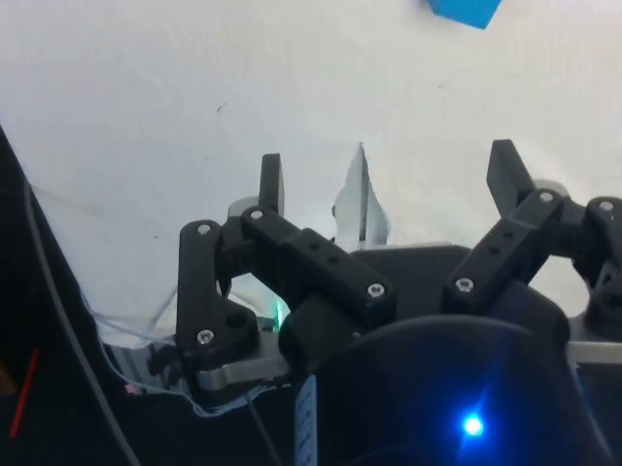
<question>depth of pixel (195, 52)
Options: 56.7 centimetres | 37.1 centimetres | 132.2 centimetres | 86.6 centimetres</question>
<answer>56.7 centimetres</answer>
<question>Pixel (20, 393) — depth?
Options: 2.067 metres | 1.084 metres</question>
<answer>1.084 metres</answer>
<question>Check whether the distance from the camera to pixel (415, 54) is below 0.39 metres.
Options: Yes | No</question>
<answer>No</answer>
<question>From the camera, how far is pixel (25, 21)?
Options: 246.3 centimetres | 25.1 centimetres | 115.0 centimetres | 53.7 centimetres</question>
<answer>53.7 centimetres</answer>
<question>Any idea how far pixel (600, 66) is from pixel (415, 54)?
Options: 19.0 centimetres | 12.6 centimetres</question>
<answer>19.0 centimetres</answer>
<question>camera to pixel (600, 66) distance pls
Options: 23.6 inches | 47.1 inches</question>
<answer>23.6 inches</answer>
